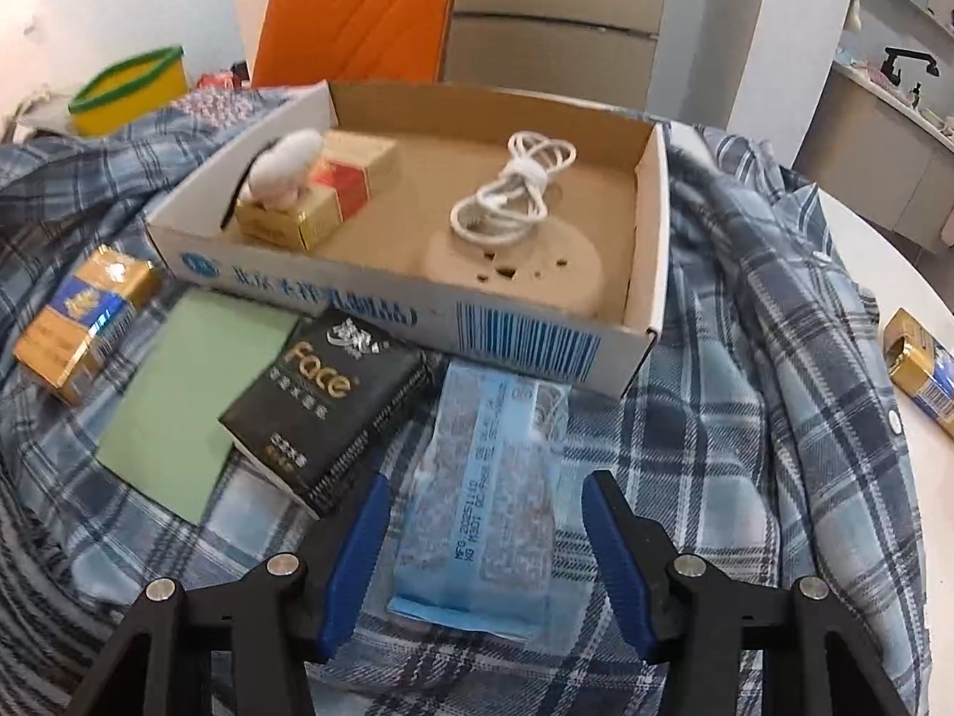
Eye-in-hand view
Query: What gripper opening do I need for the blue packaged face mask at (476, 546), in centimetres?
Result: 3.6 centimetres
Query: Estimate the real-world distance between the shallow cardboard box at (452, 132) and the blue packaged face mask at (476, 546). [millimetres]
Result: 272 millimetres
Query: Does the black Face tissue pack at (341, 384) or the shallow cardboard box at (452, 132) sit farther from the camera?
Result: the shallow cardboard box
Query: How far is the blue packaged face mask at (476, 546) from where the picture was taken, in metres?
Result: 0.097 metres
